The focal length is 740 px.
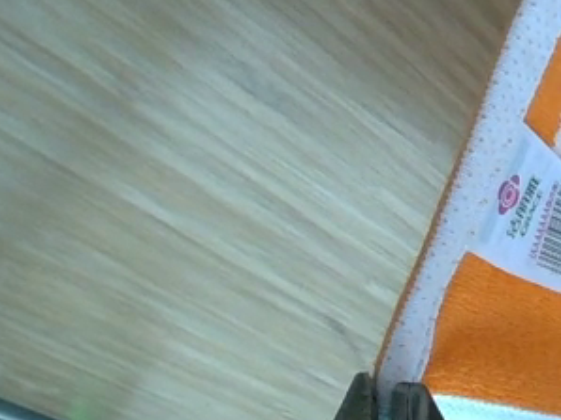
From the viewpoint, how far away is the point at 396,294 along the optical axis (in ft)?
0.823

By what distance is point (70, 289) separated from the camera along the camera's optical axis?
0.248 metres

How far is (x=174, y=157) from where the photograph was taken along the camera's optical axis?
22.1cm

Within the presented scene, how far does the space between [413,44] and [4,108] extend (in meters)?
0.109

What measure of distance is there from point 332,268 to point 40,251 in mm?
89

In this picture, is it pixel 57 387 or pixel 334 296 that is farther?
pixel 57 387

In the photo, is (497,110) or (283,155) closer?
(497,110)

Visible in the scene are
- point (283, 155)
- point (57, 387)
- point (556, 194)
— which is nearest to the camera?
point (556, 194)

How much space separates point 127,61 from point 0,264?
80 millimetres

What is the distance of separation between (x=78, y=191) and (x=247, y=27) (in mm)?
70

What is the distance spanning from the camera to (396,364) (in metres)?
0.147

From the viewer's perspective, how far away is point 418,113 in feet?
0.698

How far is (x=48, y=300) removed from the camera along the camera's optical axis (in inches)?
9.85

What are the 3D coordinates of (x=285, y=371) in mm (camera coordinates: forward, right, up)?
(272, 2, -60)

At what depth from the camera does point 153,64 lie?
20.6 centimetres

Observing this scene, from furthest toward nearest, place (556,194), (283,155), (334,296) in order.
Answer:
(334,296) → (283,155) → (556,194)

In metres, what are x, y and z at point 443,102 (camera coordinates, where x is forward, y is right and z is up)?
(0.211, 0.046, 0.030)

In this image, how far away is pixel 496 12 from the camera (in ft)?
0.644

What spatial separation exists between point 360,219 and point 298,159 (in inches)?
1.14

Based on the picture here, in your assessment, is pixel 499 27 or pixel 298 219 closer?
pixel 499 27

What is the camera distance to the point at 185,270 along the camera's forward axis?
24.4 cm

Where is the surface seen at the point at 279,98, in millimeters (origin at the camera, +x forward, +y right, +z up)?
(211, 0, 30)

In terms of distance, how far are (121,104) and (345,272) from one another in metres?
0.086
